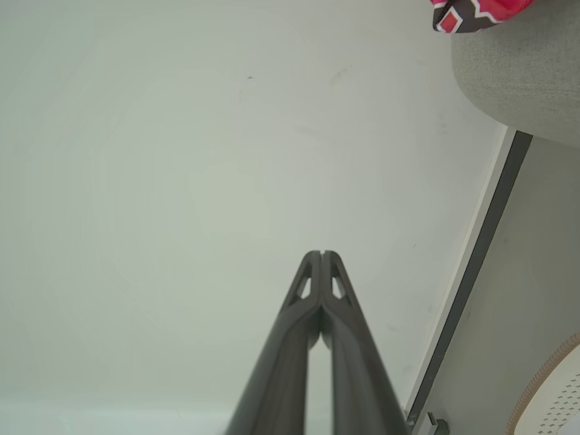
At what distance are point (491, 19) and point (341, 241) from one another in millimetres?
561

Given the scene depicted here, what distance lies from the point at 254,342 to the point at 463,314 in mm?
617

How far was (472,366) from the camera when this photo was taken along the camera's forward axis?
71.5 centimetres

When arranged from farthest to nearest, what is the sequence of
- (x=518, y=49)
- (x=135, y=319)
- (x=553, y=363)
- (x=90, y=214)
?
1. (x=135, y=319)
2. (x=90, y=214)
3. (x=553, y=363)
4. (x=518, y=49)

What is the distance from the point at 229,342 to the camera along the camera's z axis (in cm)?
86.1

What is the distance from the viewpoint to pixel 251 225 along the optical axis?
2.304 feet

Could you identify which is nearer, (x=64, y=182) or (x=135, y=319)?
(x=64, y=182)

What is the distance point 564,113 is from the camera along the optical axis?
7.80 inches

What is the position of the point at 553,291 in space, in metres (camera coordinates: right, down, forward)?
(0.510, 0.142, 0.498)

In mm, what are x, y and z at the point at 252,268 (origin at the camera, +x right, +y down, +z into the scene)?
(-95, 129, 752)

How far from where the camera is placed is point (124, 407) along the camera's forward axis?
3.273ft

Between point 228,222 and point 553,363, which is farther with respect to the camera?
point 228,222

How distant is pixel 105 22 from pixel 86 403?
3.669 ft

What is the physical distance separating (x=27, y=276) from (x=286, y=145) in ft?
2.385

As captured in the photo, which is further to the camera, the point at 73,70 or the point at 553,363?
the point at 73,70

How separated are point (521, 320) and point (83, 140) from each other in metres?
0.994

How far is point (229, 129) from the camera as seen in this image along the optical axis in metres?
0.618

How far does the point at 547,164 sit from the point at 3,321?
1401 mm

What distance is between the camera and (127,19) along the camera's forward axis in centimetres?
54.8

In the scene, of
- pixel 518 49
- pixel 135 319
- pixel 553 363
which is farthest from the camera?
pixel 135 319

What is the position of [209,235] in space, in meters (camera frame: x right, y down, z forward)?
(-0.190, 0.044, 0.719)

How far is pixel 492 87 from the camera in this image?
26.9cm

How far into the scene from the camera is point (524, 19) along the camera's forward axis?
20.2cm
